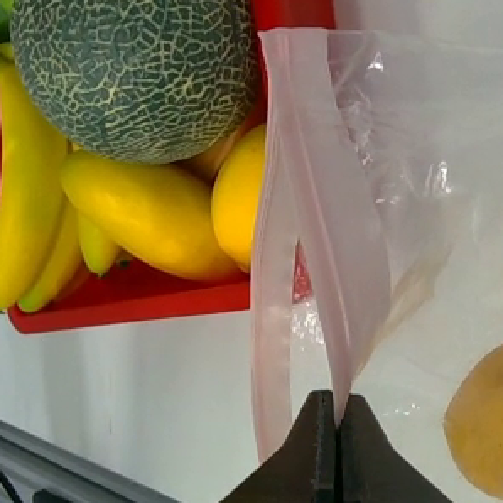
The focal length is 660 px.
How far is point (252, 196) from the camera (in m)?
0.338
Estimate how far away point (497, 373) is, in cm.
24.5
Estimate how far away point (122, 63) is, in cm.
28.0
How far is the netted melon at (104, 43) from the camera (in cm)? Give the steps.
Real span ≈ 10.8 cm
Edge pixels: (15, 59), (250, 19)
Span in the image = sqrt((250 - 15)^2 + (59 - 19)^2) = 238 px
Depth = focal length * real span / span in the image = 660 * 10.8 / 238 = 29.9 cm
